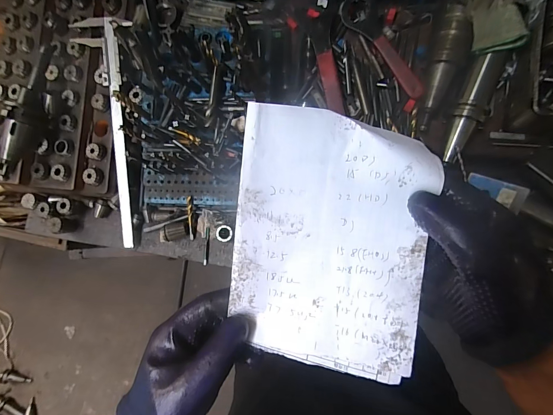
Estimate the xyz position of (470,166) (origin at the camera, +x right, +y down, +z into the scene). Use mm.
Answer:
(310, -66, 477)

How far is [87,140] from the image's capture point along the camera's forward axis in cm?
54.1

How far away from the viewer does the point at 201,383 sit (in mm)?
220

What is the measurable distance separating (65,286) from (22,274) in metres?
0.244

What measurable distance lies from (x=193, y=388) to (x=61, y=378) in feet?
5.418

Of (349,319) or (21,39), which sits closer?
(349,319)

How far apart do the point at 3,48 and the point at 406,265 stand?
2.440 feet

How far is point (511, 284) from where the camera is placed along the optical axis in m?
0.183

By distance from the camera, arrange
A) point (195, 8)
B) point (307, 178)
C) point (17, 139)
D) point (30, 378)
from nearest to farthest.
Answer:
point (307, 178)
point (17, 139)
point (195, 8)
point (30, 378)

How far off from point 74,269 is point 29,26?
1167 millimetres

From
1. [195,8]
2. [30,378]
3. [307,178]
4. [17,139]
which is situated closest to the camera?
[307,178]

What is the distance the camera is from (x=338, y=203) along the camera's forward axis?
0.769 feet

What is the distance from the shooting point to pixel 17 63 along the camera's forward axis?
525mm

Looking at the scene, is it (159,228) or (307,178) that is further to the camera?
(159,228)

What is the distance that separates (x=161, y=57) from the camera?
0.495 m

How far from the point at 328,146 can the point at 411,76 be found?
1.213 ft

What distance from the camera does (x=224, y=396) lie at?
1.566 feet

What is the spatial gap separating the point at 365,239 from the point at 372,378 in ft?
0.352

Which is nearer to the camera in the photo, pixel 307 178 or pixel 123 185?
pixel 307 178

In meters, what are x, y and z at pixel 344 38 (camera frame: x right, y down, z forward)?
(0.121, -0.297, 0.526)

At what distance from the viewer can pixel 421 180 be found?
0.218 meters

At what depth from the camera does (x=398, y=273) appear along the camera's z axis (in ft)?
0.758

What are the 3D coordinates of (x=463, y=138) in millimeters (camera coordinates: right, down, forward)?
(284, -104, 453)
